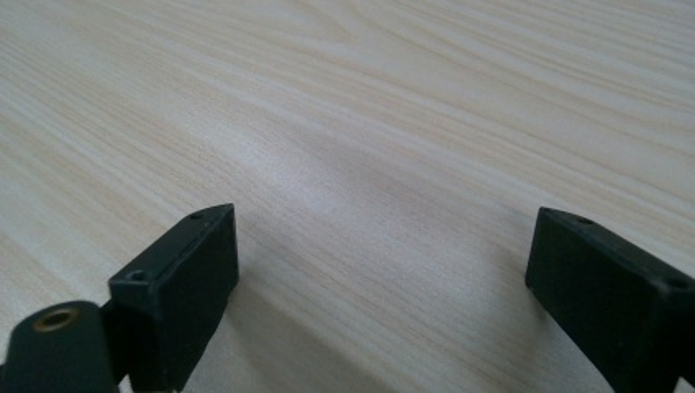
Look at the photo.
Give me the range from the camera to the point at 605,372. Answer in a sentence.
The z-distance from the camera to the point at 605,372 is 66 millimeters.

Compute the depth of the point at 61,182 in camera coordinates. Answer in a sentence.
The photo places the point at 61,182 at a depth of 118 millimeters.

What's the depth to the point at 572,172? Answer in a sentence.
Seen from the camera, the point at 572,172 lies at a depth of 120 millimeters.

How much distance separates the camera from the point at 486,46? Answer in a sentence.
The point at 486,46 is at a depth of 150 millimeters.

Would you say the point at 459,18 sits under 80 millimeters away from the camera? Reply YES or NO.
NO

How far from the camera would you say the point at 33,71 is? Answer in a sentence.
The depth of the point at 33,71 is 144 millimeters.

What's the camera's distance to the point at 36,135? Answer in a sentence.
The z-distance from the camera to the point at 36,135 is 128 millimeters.

